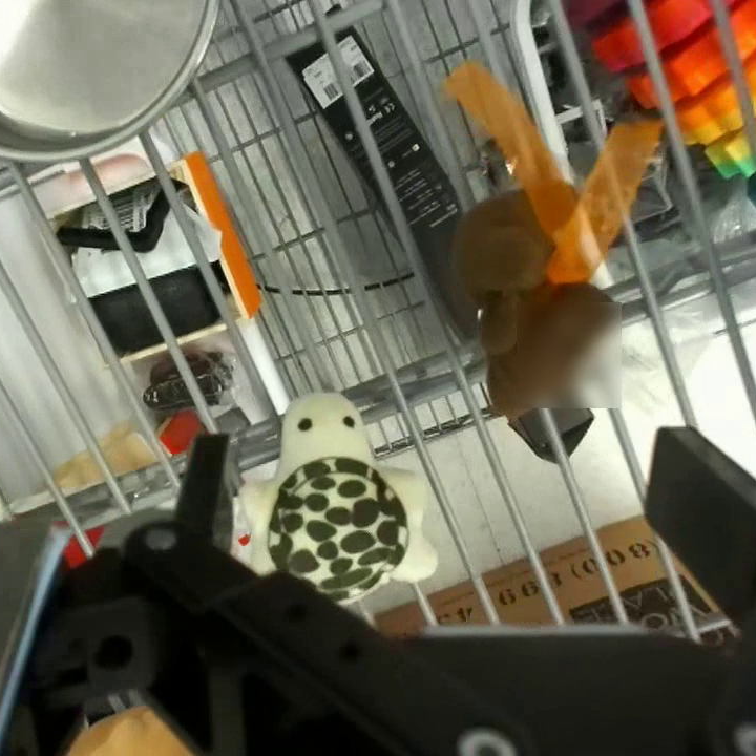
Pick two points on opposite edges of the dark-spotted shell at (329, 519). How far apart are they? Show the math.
Actual size ≈ 4.7 cm
Edges: (277, 491), (402, 559)
Apparent size = √((402 − 277)² + (559 − 491)²) = 142 px
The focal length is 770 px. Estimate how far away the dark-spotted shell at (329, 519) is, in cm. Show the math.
Distance = focal length × actual size / apparent size = 770 × 4.7 / 142 = 25.5 cm
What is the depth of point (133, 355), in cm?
64.6
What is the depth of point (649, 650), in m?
0.093
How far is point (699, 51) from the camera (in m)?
0.525
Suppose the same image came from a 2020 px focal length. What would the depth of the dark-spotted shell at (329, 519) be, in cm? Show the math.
Distance = focal length × actual size / apparent size = 2020 × 4.7 / 142 = 66.9 cm
